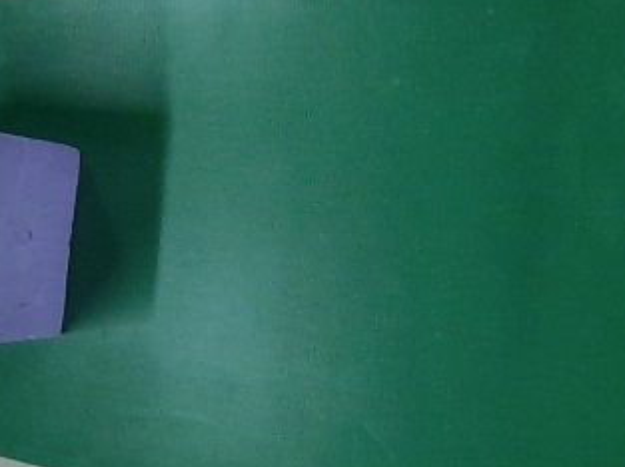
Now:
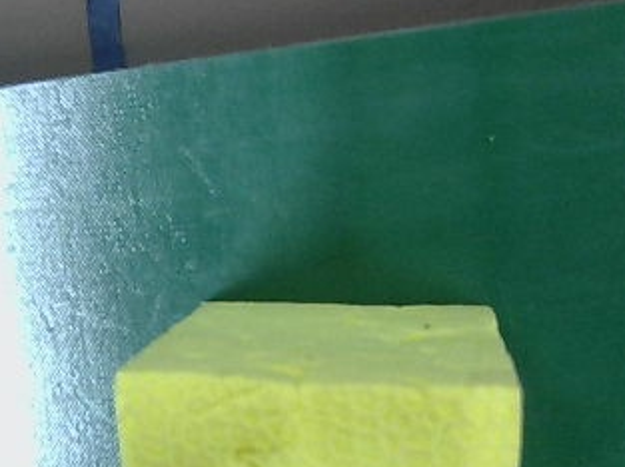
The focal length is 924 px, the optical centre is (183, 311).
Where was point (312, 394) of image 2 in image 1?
moved
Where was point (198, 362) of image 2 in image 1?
moved
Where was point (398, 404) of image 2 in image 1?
moved
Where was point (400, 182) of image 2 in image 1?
[337, 72]
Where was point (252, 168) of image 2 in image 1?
[239, 55]
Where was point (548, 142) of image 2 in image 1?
[444, 49]
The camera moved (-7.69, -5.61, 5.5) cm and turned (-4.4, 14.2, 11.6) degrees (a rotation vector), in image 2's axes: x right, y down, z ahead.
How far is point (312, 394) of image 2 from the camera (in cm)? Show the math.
Match in image 1: it moved, so can't triangulate
Estimated depth: about 13.7 cm
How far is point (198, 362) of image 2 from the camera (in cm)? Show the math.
Match in image 1: it moved, so can't triangulate
Estimated depth: about 14.7 cm
